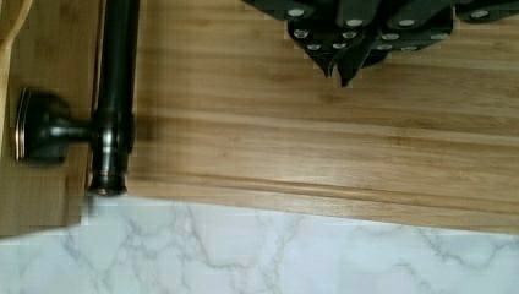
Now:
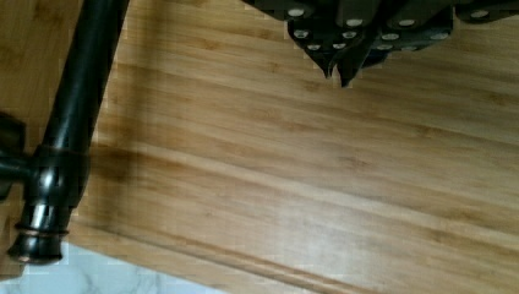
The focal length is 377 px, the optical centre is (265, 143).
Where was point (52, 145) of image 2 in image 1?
[105, 109]
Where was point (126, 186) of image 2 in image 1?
[155, 144]
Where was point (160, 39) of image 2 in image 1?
[161, 22]
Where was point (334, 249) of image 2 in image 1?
[324, 163]
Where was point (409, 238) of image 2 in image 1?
[378, 145]
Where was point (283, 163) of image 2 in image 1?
[276, 106]
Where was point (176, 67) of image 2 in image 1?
[178, 43]
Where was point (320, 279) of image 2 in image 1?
[317, 187]
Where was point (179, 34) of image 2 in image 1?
[175, 16]
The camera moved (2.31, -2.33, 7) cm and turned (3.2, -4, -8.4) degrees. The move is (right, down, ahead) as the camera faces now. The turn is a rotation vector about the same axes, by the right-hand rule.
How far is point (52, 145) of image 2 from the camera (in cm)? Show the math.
Same point in image 1: (105, 109)
Lens distortion: small
Corrected for the turn = (105, 109) rotated by (-3.2, 4, 8.4) degrees = (141, 110)
Parallax in x = 141 − 52 = 89 px
Pixels from centre = 141 − 265 = -124 px
Depth = (focal length × move right − pixels from centre × move ahead) ÷ parallax = (377 × 2.31 − (-124) × 7) ÷ 89 = (870.87 − (-868)) ÷ 89 = 1738.87 ÷ 89 = 19.5 cm
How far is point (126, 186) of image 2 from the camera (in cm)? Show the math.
Same point in image 1: (155, 144)
Lens distortion: small
Corrected for the turn = (155, 144) rotated by (-3.2, 4, 8.4) degrees = (182, 151)
Parallax in x = 182 − 126 = 56 px
Pixels from centre = 182 − 265 = -83 px
Depth = (focal length × move right − pixels from centre × move ahead) ÷ parallax = (377 × 2.31 − (-83) × 7) ÷ 56 = (870.87 − (-581)) ÷ 56 = 1451.87 ÷ 56 = 25.9 cm
